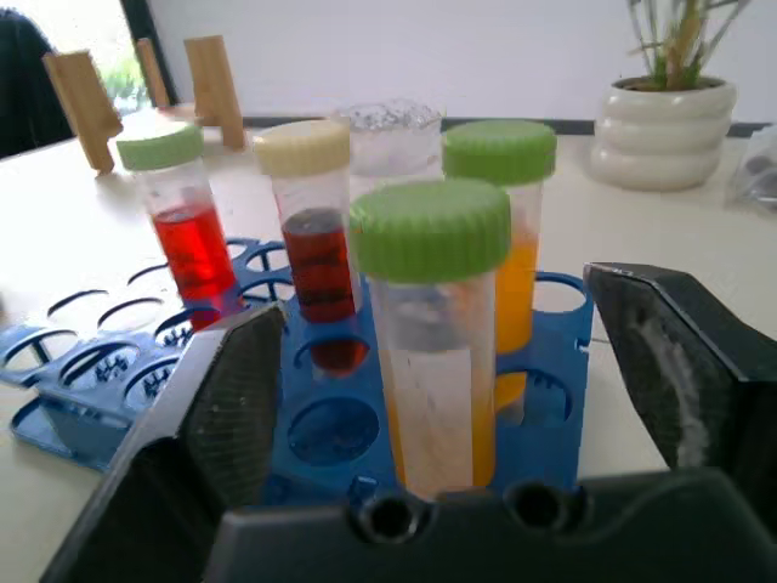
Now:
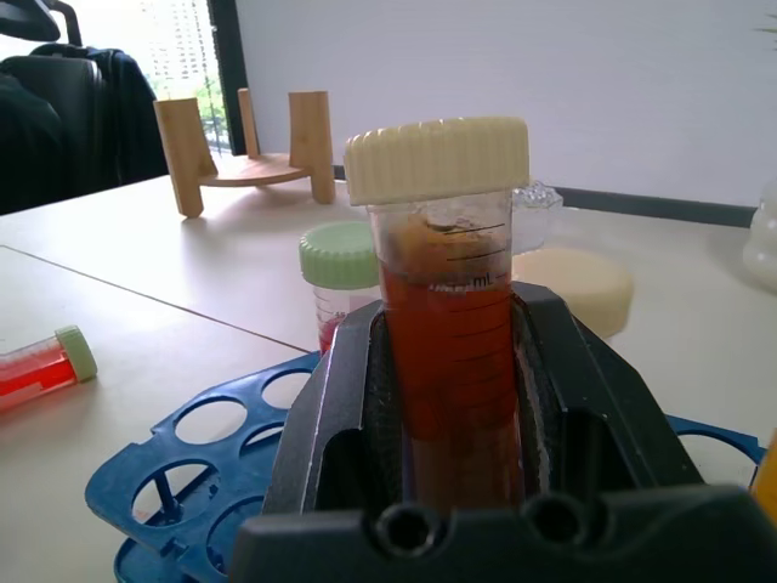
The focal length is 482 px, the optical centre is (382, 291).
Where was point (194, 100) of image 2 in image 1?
[87, 53]
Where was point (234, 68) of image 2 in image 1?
[142, 21]
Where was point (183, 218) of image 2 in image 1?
[96, 173]
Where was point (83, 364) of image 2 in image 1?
out of view
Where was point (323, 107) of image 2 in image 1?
[220, 53]
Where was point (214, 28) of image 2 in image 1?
out of view
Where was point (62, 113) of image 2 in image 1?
out of view
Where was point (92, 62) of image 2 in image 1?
out of view
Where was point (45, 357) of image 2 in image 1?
out of view
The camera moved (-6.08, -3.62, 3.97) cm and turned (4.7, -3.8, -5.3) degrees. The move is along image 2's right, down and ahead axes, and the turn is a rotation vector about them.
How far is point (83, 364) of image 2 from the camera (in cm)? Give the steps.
In image 1: out of view, so can't triangulate
Depth ≈ 26.4 cm
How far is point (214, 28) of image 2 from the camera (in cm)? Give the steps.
In image 1: out of view, so can't triangulate
Depth ≈ 81.9 cm
